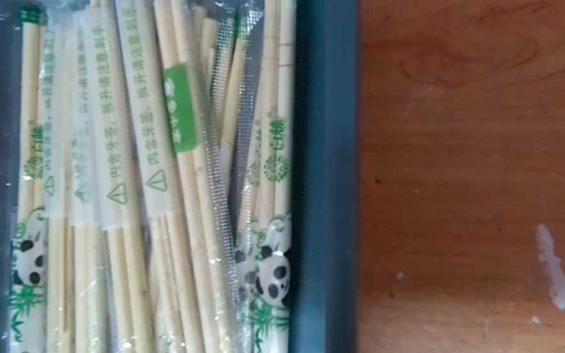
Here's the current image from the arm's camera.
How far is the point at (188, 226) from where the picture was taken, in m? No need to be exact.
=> approx. 0.15 meters
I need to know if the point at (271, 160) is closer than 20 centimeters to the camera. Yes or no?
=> yes
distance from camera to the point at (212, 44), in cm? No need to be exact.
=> approx. 15 centimeters
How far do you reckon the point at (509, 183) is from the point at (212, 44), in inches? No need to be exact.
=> approx. 4 inches
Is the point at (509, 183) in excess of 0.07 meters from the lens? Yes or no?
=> yes
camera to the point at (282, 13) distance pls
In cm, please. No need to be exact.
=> approx. 14 centimeters
